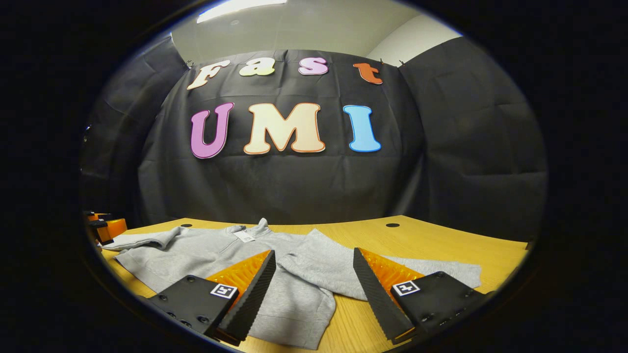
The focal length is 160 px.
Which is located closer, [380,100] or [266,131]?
[266,131]

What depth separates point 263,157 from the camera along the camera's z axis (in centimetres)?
66.8

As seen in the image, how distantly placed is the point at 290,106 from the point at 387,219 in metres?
0.786

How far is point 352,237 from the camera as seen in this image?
47.5 cm

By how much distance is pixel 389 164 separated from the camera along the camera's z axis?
74.8 centimetres

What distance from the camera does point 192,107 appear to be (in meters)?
0.620

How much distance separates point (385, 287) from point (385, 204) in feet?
2.440

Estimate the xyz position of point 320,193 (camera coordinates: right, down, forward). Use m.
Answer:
(0.022, 0.062, 0.692)

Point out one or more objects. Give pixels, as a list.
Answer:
- wooden table (441, 245)

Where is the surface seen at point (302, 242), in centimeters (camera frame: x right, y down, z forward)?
(-3.4, 18.8, 39.1)

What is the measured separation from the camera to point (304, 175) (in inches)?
27.03

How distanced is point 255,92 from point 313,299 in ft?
3.129

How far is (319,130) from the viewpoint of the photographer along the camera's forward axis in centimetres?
71.4

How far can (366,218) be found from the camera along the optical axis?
720 mm

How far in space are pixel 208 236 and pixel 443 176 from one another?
1140mm

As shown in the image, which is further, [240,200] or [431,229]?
[240,200]

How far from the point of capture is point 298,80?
72.3 centimetres

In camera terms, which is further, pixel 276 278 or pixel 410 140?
pixel 410 140
